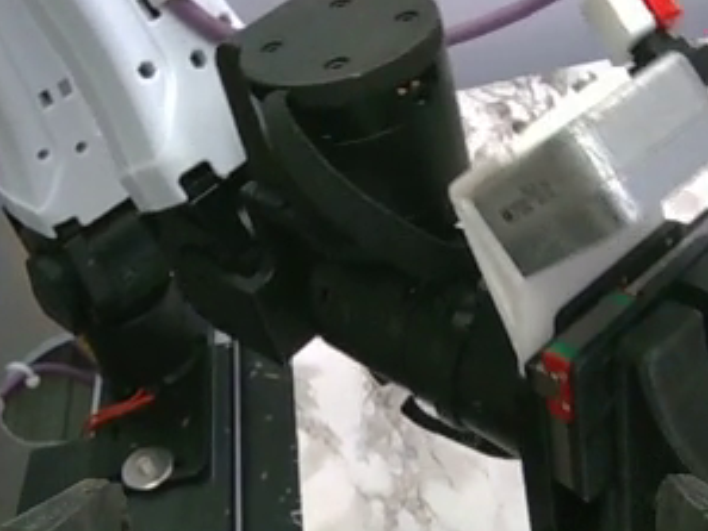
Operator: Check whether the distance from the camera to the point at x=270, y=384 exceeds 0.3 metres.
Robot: yes
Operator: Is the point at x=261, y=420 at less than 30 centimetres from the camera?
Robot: no
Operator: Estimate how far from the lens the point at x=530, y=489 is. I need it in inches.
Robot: 10 inches
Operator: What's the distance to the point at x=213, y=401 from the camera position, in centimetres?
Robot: 57 centimetres
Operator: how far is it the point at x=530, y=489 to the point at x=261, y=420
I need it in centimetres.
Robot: 32 centimetres
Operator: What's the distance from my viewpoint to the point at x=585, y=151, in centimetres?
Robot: 18 centimetres
